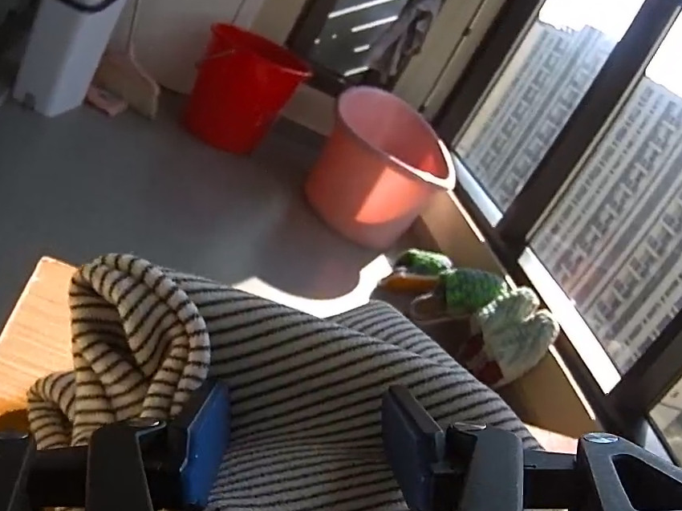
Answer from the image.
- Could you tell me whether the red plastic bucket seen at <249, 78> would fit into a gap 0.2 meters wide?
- No.
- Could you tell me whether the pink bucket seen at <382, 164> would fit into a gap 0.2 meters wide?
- No.
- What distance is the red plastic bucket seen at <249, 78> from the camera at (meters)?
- ~1.694 meters.
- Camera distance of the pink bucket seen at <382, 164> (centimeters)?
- ~161.5 centimeters.
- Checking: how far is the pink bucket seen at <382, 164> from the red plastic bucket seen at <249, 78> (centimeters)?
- ~46.7 centimeters.
